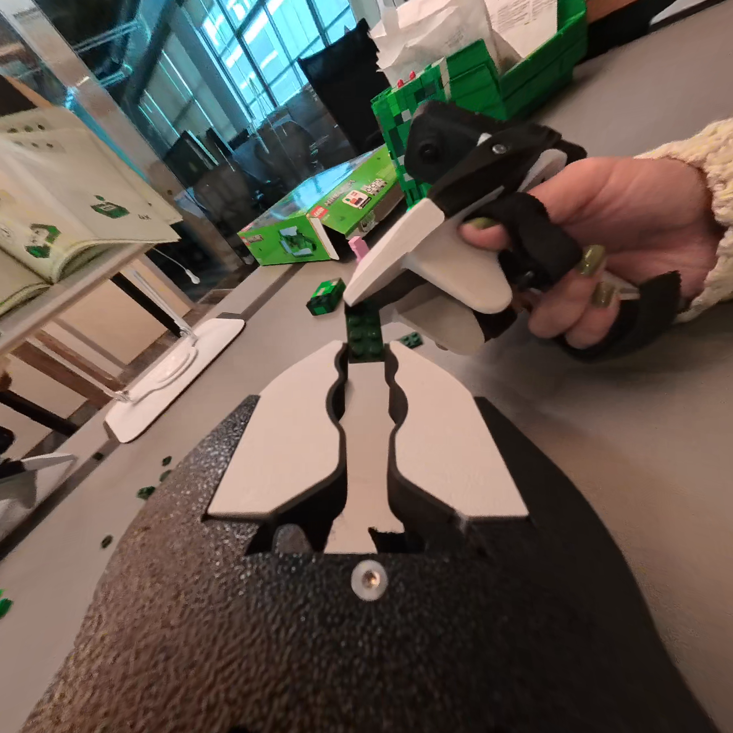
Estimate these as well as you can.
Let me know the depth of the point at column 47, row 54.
2444 millimeters
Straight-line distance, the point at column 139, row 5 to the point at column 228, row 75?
1061 millimeters
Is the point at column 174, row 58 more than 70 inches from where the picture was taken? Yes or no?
yes
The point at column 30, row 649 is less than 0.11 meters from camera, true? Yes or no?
no
